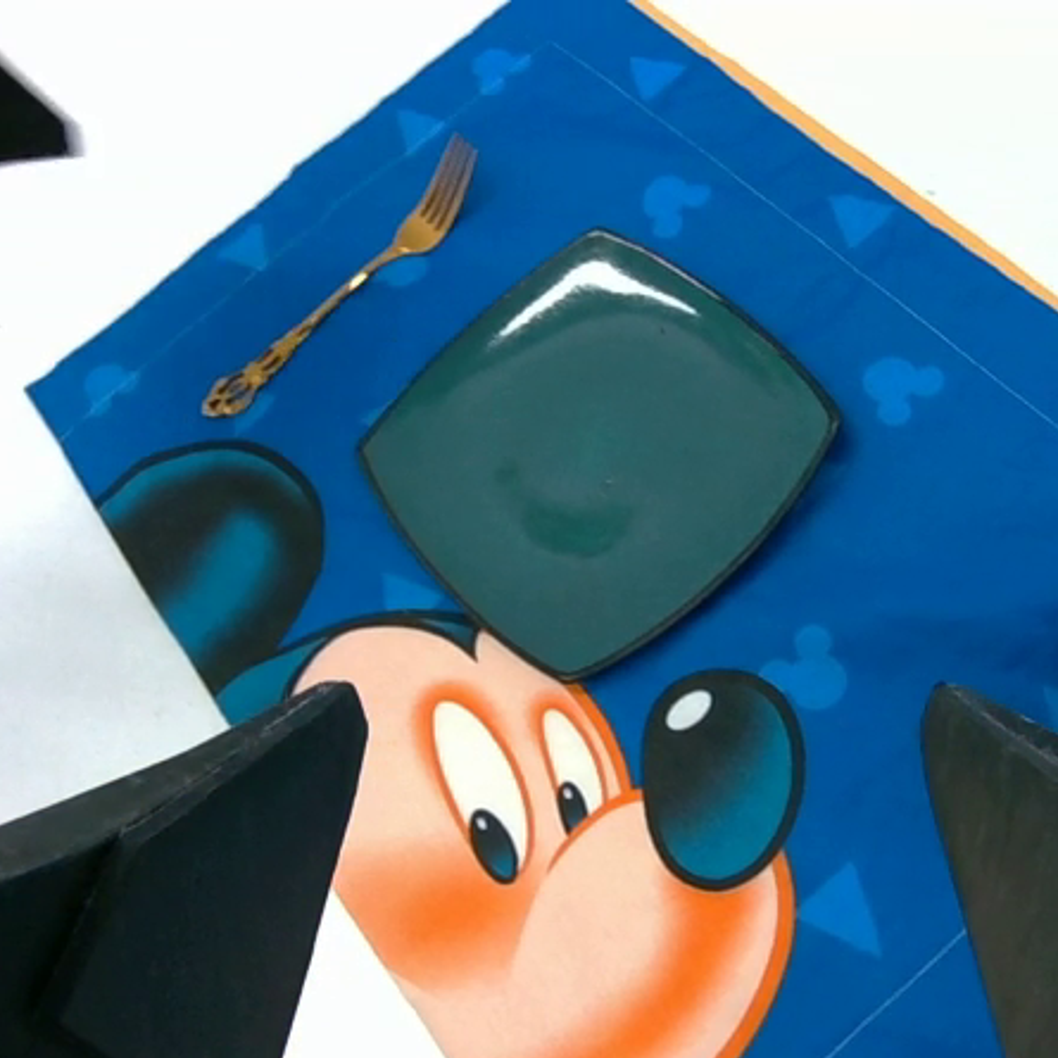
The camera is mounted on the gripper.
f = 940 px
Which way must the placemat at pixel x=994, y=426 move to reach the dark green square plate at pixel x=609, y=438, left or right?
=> left
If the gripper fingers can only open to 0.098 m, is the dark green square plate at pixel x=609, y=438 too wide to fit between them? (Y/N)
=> Y
